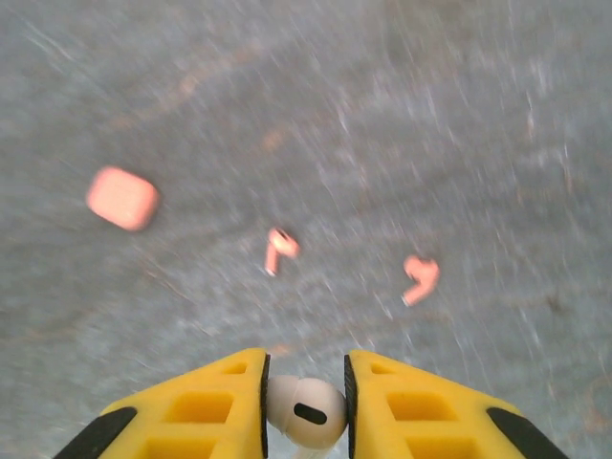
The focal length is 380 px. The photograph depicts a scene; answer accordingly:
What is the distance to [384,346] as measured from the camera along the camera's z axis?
24.9cm

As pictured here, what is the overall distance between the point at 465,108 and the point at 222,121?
7.98 inches

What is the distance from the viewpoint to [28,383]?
0.313 meters

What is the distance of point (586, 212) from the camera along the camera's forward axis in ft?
0.784

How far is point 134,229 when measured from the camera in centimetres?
32.7

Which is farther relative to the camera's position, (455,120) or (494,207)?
(455,120)

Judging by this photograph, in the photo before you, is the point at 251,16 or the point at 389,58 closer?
the point at 389,58

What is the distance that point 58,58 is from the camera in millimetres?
418

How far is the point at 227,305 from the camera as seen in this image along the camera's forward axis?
28.6 centimetres

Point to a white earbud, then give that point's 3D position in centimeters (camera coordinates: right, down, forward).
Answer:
[308,412], at (0.0, 4.1, 8.3)

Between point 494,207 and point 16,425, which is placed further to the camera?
point 16,425

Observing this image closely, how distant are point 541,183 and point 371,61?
163mm

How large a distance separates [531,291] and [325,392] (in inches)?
7.97

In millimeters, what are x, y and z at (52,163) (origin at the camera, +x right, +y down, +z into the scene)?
(-262, -63, 376)

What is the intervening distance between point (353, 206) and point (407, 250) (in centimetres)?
5.2

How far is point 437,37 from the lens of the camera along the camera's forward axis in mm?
302

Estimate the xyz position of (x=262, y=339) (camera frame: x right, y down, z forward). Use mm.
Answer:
(-34, 83, 271)

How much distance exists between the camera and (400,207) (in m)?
0.272
